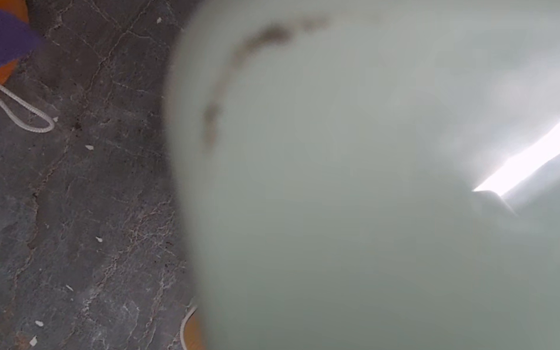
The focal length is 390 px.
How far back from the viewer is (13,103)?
0.272 m

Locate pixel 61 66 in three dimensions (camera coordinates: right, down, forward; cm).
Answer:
(-12.6, -6.3, 26.2)

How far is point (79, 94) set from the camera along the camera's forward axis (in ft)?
0.870

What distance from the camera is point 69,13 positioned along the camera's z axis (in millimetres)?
253

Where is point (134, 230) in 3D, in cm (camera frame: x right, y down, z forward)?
(-9.1, 3.2, 28.6)

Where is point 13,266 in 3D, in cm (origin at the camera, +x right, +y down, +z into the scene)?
(-16.7, 5.4, 30.3)

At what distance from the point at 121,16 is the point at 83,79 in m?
0.043

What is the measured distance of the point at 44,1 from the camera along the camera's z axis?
253mm

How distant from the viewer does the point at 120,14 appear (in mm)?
249

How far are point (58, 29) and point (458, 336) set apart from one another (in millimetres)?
273

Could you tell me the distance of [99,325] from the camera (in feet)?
1.011

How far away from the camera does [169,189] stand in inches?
10.82

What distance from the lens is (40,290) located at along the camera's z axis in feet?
1.002

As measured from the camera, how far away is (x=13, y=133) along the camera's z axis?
0.277 m

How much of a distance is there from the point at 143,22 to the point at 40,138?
9.5 cm

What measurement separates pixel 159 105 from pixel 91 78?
4.1 cm
